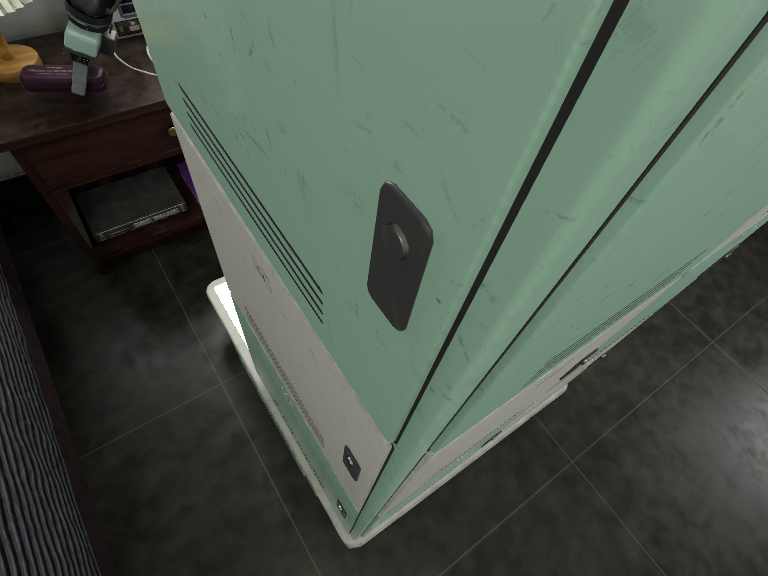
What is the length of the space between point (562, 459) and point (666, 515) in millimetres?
248

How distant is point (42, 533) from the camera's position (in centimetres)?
56.4

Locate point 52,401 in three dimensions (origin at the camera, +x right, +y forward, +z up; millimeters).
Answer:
(-630, 866, -216)

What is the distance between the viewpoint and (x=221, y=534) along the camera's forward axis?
0.917m

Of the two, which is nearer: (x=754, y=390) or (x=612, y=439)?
(x=612, y=439)

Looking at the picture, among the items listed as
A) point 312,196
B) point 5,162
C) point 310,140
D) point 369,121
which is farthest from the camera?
point 5,162

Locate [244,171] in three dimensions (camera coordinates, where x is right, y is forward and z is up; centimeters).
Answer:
(-8.1, 26.5, 6.8)

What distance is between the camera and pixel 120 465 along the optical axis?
964 millimetres

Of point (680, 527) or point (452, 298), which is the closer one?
point (452, 298)

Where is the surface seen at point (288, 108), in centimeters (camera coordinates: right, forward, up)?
(-3.5, 16.7, 6.6)

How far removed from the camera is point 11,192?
121.3cm

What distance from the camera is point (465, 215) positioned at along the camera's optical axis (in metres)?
0.105

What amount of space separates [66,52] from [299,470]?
2.959 feet

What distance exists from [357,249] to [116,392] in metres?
1.092

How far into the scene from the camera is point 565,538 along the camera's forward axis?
981 millimetres

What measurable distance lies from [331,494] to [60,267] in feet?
3.267

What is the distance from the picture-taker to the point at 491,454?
106.0 centimetres

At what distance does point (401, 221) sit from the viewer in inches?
5.03

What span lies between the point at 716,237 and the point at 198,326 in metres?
1.119

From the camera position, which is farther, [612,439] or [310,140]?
[612,439]

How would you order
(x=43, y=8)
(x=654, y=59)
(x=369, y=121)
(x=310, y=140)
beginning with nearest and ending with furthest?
(x=654, y=59) → (x=369, y=121) → (x=310, y=140) → (x=43, y=8)

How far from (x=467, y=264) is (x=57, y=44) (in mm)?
1248

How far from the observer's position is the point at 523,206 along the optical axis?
3.70 inches
